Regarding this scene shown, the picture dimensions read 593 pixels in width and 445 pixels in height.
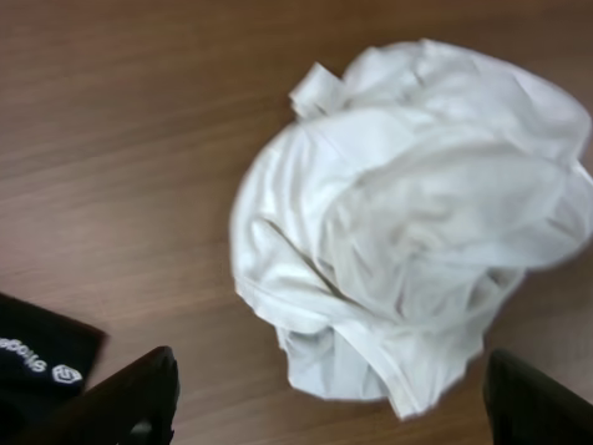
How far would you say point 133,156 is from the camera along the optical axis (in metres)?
0.34

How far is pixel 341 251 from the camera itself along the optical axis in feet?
1.00

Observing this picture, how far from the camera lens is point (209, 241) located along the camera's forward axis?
34.0 cm

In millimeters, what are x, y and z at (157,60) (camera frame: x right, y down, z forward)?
(-113, -133, 343)

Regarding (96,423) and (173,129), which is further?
(173,129)

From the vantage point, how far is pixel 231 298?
340 millimetres

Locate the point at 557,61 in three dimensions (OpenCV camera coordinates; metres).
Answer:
(0.243, -0.150, 0.352)

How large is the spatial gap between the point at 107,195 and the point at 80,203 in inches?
0.87

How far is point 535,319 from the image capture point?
1.135 feet

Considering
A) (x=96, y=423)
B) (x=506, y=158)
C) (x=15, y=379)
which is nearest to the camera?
(x=96, y=423)

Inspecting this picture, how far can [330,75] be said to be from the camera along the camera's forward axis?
341 millimetres

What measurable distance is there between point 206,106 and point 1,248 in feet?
0.64

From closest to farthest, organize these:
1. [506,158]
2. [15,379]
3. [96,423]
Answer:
[96,423] < [506,158] < [15,379]

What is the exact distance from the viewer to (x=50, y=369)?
0.33 meters

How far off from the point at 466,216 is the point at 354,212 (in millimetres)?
84

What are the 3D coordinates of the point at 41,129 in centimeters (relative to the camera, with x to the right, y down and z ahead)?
(-20.1, -7.4, 33.9)

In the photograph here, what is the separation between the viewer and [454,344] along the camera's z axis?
295 millimetres

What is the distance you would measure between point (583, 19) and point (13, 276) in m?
0.55

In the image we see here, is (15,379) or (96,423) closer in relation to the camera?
(96,423)

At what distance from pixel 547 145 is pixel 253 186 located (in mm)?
235

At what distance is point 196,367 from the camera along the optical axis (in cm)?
33.8

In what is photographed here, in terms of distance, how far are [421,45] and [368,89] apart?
0.217 ft

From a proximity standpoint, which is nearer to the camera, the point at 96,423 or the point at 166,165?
the point at 96,423
